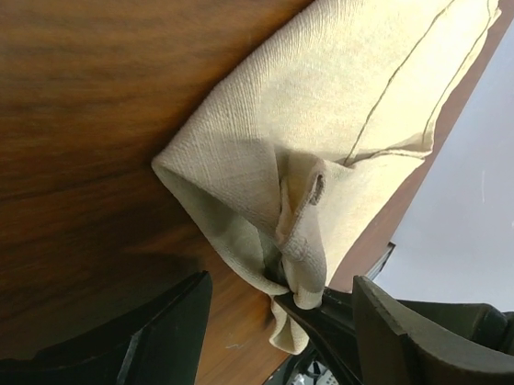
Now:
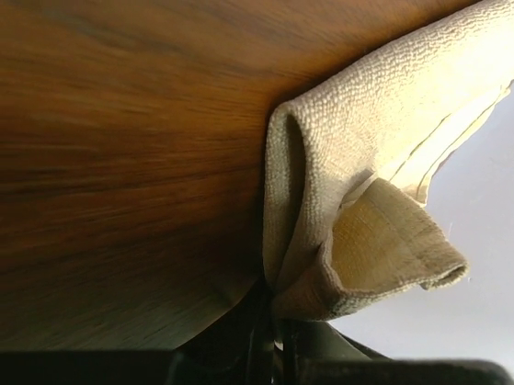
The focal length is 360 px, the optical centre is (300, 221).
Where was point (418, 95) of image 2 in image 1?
[320, 65]
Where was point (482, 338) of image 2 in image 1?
out of view
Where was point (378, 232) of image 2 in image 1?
[305, 186]
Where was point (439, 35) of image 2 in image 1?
[318, 13]
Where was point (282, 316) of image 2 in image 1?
on the gripper
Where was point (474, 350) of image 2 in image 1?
out of view
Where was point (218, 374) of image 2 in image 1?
on the gripper
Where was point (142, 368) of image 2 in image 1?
on the gripper
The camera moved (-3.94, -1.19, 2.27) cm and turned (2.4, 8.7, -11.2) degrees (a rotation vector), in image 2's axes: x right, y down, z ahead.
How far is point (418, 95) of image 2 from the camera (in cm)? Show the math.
In image 1: (320, 65)
Lens distortion: small
With the camera's turn undone = (320, 65) rotated by (-2.4, -8.7, 11.2) degrees = (294, 84)
Shift in x = 294 - 418 = -124 px
Pixels from centre = 294 - 300 = -6 px
Depth = (focal length * move right - pixels from centre * move ahead) / shift = (360 * (-3.94) - (-6) * 2.27) / (-124) = (-1418.4 - (-13.62)) / (-124) = -1404.78 / (-124) = 11.3 cm
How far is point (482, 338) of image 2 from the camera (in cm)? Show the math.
In image 1: out of view, so can't triangulate
Estimated depth: about 65.5 cm
